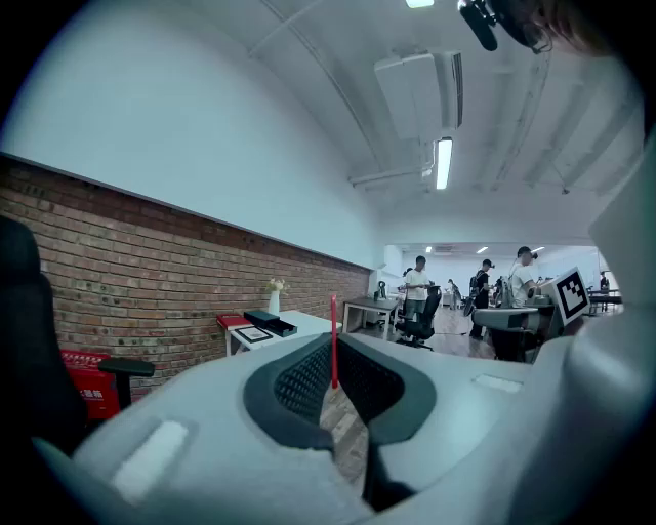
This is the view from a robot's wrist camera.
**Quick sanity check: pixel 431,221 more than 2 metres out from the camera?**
Yes.

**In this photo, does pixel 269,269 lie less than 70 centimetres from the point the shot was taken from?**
No.

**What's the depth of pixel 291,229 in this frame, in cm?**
Looks like 140.8 centimetres.

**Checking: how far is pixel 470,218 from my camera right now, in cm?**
Its depth is about 258.9 centimetres.

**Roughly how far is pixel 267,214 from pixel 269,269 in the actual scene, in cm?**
My estimate is 49.2 centimetres.

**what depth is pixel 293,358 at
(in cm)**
It's roughly 7.1 centimetres from the lens.

